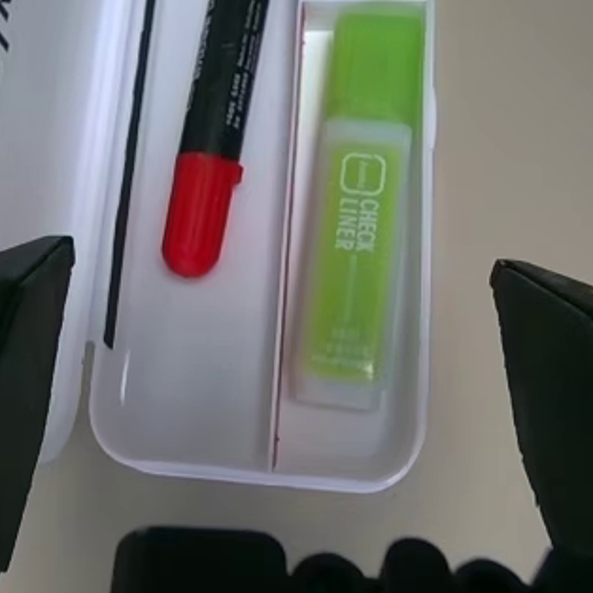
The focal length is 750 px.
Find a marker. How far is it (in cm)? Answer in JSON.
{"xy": [206, 167], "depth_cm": 20.5}
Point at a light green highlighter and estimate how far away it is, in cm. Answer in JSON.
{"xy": [344, 361], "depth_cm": 18.8}
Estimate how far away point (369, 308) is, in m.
0.191
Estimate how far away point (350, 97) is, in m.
0.208
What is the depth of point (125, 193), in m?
0.213
